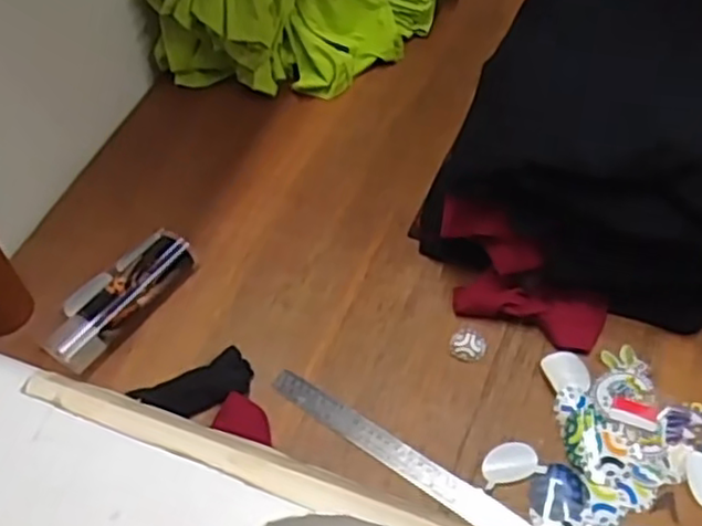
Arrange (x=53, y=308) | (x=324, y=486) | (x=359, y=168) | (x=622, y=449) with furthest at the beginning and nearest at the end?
1. (x=359, y=168)
2. (x=53, y=308)
3. (x=622, y=449)
4. (x=324, y=486)

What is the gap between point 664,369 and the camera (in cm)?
75.4

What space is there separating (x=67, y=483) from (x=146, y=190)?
0.497m

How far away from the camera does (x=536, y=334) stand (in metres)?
0.794

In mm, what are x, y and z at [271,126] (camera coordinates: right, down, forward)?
(-109, -189, 1044)

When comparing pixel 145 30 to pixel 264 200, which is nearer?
pixel 264 200

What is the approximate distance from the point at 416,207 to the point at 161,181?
0.343 metres

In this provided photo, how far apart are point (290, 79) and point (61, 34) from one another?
0.305 meters

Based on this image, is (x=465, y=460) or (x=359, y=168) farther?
(x=359, y=168)

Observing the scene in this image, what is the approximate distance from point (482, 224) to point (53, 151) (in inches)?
25.76

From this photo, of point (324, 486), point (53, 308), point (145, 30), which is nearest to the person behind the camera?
point (324, 486)

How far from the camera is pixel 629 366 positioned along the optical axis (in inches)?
29.98

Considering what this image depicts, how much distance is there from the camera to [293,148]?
3.351ft

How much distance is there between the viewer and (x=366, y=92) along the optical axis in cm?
106.2

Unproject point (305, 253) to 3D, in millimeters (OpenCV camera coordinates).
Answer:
(-53, -11, 899)

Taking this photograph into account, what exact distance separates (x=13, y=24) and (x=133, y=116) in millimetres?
187

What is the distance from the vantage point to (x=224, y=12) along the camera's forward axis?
0.975m

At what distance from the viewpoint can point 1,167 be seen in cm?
106.2

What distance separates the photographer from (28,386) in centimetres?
62.9

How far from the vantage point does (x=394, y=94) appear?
1070mm

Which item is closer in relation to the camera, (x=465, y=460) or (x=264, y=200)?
(x=465, y=460)

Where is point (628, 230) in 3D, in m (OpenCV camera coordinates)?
(0.261, -0.031, 0.686)

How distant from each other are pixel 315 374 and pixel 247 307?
0.120 metres
